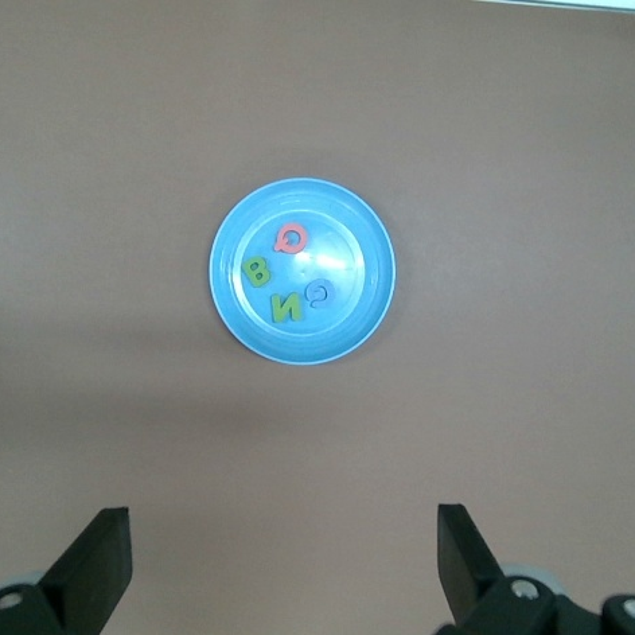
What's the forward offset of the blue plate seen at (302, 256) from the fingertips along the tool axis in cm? 42.0
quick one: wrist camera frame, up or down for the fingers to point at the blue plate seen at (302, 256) up
